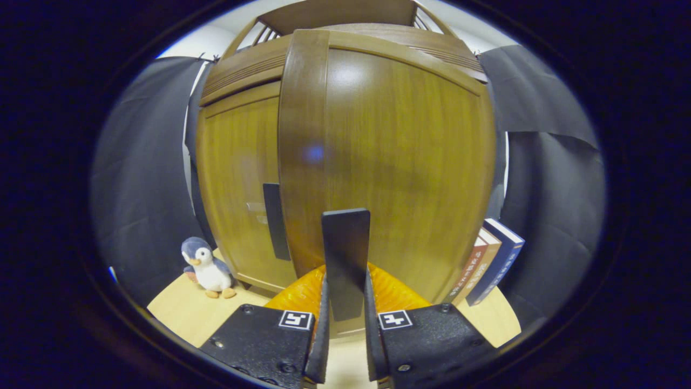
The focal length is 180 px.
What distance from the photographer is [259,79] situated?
19.8cm

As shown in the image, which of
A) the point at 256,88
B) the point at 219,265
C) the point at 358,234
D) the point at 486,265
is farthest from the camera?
the point at 219,265

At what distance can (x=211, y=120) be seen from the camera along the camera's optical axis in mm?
235

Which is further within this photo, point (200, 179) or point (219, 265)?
point (219, 265)

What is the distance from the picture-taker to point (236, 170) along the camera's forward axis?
0.26 m

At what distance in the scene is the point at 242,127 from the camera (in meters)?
0.23

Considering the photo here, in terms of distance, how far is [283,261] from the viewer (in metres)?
0.31

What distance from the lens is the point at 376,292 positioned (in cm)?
9.7

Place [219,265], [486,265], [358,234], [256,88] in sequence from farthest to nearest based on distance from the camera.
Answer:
[219,265] → [486,265] → [256,88] → [358,234]

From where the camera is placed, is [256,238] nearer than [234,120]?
No

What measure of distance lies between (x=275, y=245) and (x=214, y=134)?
0.27 meters

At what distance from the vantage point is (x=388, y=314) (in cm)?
6.6

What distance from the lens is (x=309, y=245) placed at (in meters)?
0.14

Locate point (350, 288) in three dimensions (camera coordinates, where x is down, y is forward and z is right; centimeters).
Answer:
(8.4, 12.5, 0.3)

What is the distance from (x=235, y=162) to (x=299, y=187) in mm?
217

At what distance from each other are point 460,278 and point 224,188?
1.789 feet

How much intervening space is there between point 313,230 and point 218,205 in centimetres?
29.0

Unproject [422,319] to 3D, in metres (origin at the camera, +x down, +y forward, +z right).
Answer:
(0.065, 0.057, 0.036)

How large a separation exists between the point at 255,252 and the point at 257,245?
0.091 ft

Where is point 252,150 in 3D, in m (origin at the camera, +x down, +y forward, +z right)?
(-0.090, 0.244, -0.155)

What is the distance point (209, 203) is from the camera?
0.29 metres

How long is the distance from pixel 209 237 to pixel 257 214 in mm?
732
